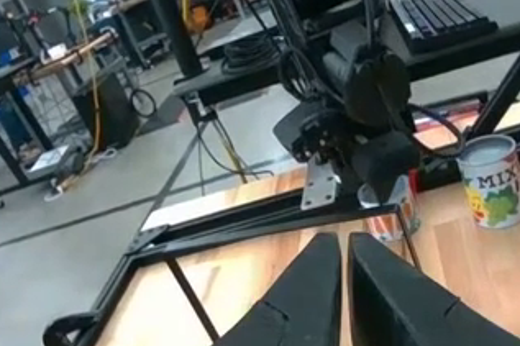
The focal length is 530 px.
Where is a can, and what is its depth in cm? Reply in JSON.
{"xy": [489, 159], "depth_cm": 58.5}
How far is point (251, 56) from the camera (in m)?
1.15
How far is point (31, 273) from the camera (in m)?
3.11
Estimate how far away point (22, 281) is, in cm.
307.7
